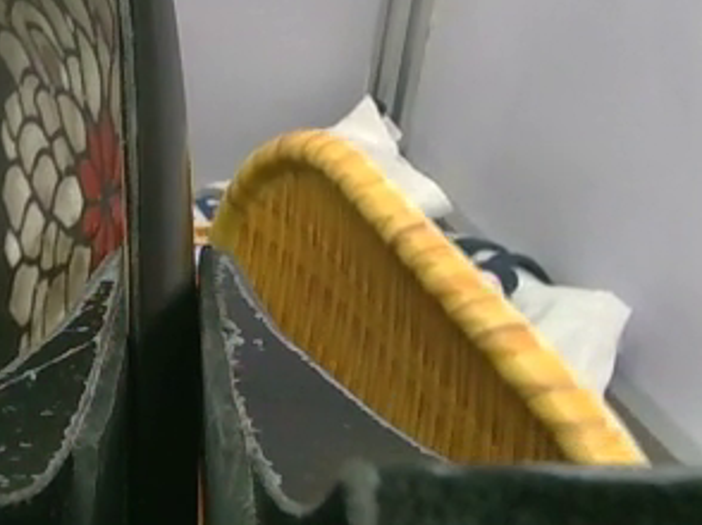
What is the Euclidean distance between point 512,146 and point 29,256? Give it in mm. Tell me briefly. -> The actual distance between point 512,146 and point 29,256 is close to 523 mm.
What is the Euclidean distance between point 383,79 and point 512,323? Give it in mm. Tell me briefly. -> The actual distance between point 383,79 and point 512,323 is close to 601 mm.
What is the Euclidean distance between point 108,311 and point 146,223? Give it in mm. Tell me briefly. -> The actual distance between point 108,311 and point 146,223 is close to 13 mm.
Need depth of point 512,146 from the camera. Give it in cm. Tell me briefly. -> Point 512,146 is at a depth of 67.5 cm.
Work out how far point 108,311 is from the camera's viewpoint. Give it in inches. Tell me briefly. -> The z-distance from the camera to point 108,311 is 4.5 in.
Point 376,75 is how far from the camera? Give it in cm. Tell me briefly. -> The range from the camera to point 376,75 is 77.0 cm.
